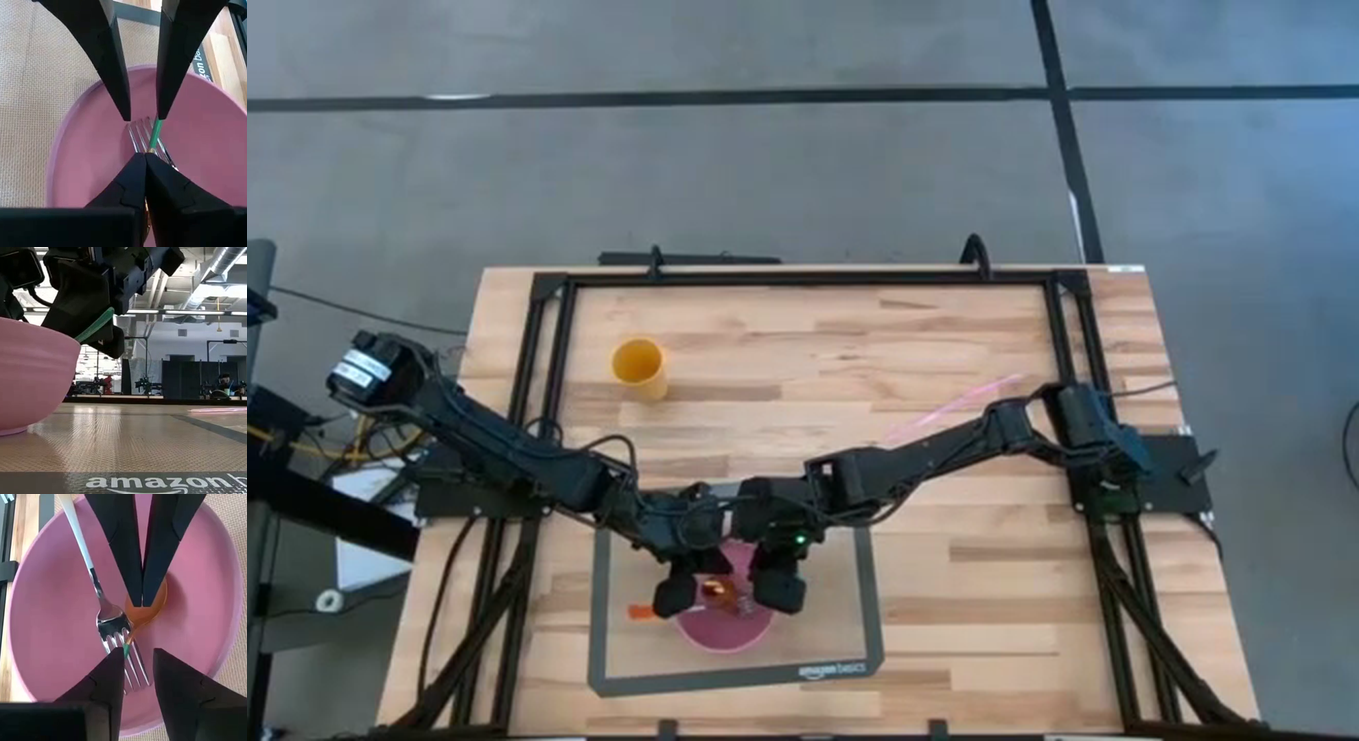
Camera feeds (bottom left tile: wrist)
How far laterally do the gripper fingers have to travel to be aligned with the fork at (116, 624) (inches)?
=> left: 0.4 in
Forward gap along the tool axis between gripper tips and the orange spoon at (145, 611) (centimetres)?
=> 6.0 cm
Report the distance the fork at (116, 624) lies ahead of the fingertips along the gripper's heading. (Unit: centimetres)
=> 4.8 cm
